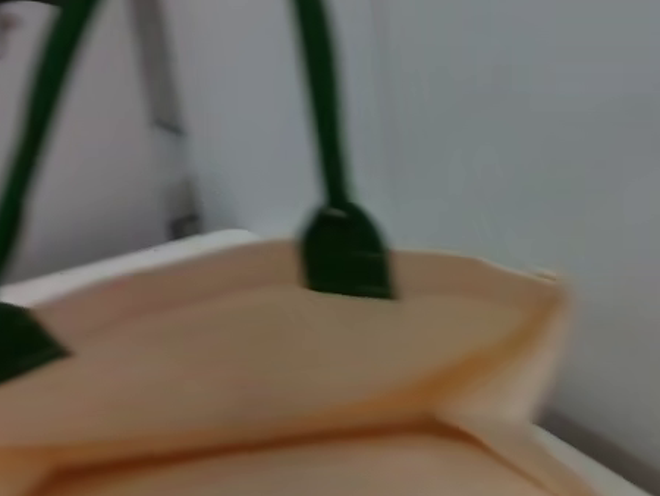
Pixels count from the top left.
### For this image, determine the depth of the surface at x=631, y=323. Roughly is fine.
500 millimetres

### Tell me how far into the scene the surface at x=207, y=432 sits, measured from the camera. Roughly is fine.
510 millimetres

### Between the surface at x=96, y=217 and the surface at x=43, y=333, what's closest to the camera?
The surface at x=43, y=333

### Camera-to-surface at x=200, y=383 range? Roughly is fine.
474 millimetres

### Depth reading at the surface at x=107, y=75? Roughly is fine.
950 millimetres

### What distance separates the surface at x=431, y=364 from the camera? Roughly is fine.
459 millimetres

